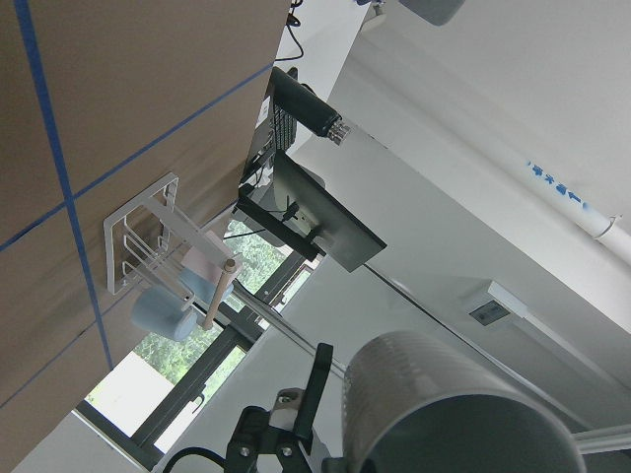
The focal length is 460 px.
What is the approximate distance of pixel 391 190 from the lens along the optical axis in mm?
2512

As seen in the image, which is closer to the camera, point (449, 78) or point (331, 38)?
point (331, 38)

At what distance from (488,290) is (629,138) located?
41.31 inches

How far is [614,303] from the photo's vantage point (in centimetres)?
232.3

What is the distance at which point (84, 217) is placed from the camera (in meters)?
0.575

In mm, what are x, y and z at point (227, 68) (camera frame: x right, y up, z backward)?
(-122, 235, -630)

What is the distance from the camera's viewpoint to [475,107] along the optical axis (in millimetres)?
2603

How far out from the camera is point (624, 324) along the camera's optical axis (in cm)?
226.9

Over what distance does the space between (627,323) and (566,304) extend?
0.944 ft

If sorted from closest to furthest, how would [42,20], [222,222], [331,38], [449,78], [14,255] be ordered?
[42,20], [14,255], [222,222], [331,38], [449,78]

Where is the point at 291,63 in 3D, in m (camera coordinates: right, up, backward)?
(-0.060, 0.428, -1.117)

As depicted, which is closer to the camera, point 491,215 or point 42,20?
point 42,20

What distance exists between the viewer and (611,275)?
2391 millimetres

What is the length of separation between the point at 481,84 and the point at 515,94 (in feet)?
0.624

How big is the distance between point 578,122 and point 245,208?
2.064 meters

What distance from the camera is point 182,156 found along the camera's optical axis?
69.6 cm

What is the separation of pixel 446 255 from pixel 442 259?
0.053m

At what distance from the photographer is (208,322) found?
2.642 ft

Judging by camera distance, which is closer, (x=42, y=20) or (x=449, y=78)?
(x=42, y=20)

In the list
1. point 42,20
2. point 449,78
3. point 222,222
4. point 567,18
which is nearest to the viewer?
point 42,20

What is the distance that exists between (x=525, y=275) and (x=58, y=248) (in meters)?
2.307

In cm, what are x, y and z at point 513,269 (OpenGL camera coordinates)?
(103.3, -15.9, -240.2)

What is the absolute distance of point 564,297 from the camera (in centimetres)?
233.6
